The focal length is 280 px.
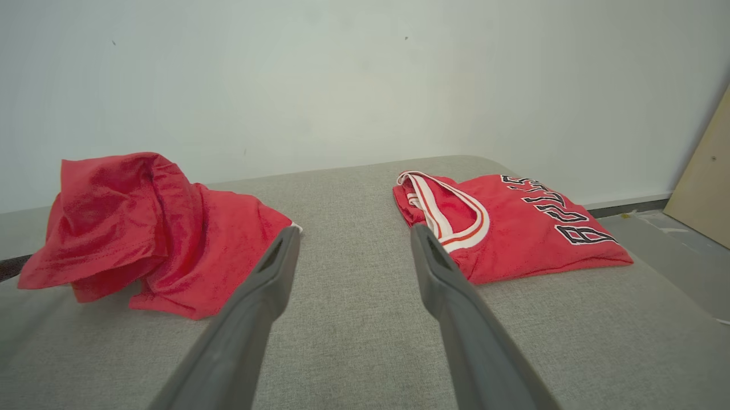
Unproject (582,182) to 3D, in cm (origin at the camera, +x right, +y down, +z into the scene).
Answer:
(62.5, -12.3, 78.1)

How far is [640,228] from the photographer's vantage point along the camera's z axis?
2.609ft

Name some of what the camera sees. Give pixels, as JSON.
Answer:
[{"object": "wooden board", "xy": [701, 188]}]

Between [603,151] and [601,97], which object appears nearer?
[601,97]

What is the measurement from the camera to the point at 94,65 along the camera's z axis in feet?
1.665

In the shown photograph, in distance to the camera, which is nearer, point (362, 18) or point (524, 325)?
point (524, 325)

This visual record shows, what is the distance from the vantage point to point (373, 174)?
45.3 cm

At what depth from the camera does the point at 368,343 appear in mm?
207

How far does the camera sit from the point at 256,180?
47.0 cm

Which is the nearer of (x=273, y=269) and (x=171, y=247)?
(x=273, y=269)

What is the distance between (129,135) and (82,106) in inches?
3.80

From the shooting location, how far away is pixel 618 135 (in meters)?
0.717

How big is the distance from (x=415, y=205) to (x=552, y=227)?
0.140 meters

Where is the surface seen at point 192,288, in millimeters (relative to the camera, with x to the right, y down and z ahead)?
(-143, 52, 225)

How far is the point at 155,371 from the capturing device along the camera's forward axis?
0.643 feet

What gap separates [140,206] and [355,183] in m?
0.269

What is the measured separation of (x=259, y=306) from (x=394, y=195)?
12.02 inches

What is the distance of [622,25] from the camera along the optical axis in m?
0.577
